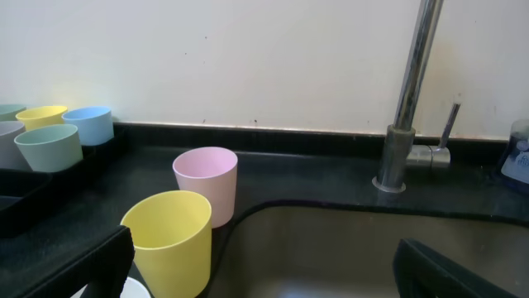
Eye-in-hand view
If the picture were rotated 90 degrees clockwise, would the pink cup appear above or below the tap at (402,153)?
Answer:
above
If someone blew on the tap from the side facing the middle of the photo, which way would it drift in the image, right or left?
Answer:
right
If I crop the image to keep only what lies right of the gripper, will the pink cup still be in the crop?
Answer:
no
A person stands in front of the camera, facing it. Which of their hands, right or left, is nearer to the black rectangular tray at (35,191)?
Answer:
right
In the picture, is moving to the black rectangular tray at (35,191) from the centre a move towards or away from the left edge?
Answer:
towards
